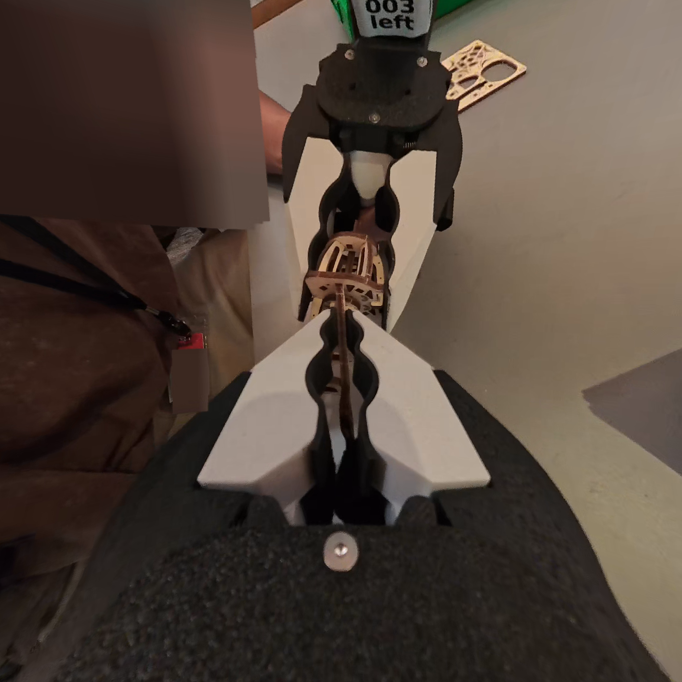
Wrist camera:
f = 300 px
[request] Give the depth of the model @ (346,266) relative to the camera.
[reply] 16.2 centimetres.
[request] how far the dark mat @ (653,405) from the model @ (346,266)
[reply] 19.0 centimetres.
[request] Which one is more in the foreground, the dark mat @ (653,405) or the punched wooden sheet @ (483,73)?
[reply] The dark mat.
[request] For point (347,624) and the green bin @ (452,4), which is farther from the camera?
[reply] The green bin @ (452,4).
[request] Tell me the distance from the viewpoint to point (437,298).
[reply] 23.8 centimetres.
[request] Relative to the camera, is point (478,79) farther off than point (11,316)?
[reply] Yes.
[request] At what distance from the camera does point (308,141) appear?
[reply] 17.1 centimetres.
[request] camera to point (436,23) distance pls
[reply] 39.0 centimetres.
